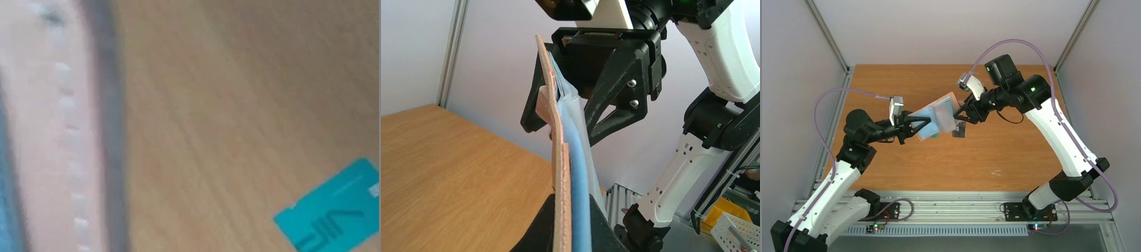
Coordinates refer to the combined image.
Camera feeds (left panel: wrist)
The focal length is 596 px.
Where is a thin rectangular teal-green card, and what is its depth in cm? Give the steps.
Position in the image: (342, 213)
Edge pixels: (322, 184), (361, 241)
Apparent size = √((361 - 322)² + (241 - 184)²) = 69 px
True size ≈ 5.2 cm
Depth = focal length × true size / apparent size = 596 × 5.2 / 69 = 44.9 cm
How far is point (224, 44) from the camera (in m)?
0.519
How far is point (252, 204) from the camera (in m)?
0.463
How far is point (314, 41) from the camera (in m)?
0.496
